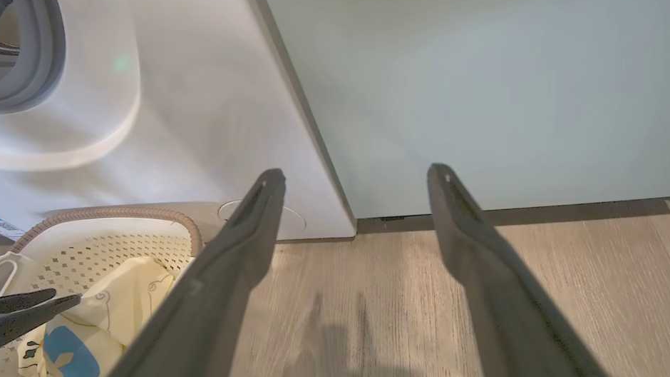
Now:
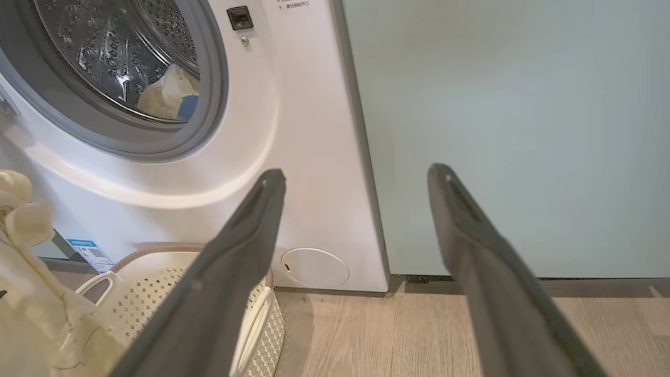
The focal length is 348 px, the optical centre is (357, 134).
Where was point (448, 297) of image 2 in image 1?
[428, 233]
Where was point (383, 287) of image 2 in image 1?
[349, 232]
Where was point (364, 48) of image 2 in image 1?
out of view
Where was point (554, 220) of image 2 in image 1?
[565, 139]
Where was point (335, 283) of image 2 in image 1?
[291, 233]
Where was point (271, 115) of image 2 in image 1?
[123, 21]
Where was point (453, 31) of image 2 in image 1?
out of view
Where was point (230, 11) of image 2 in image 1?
out of view
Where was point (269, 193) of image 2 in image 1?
on the gripper
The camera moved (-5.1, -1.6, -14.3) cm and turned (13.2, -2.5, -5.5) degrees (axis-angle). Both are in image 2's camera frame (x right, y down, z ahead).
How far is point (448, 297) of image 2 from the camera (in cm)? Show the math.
In image 1: (428, 233)
Lens distortion: small
Corrected for the turn = (428, 233) rotated by (-13.2, 2.5, 5.5) degrees = (437, 337)
Shift in y = 337 − 297 = 40 px
Pixels from centre = 337 − 134 = 203 px
Depth = (focal length × move down − pixels from centre × move ahead) ÷ shift = (348 × (-1.6) − 203 × (-14.3)) ÷ 40 = (-556.8 − (-2902.9)) ÷ 40 = 2346.1 ÷ 40 = 58.7 cm
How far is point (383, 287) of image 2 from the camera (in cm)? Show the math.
In image 1: (349, 232)
Lens distortion: small
Corrected for the turn = (349, 232) rotated by (-13.2, 2.5, 5.5) degrees = (350, 325)
Shift in y = 325 − 287 = 38 px
Pixels from centre = 325 − 134 = 191 px
Depth = (focal length × move down − pixels from centre × move ahead) ÷ shift = (348 × (-1.6) − 191 × (-14.3)) ÷ 38 = (-556.8 − (-2731.3)) ÷ 38 = 2174.5 ÷ 38 = 57.2 cm
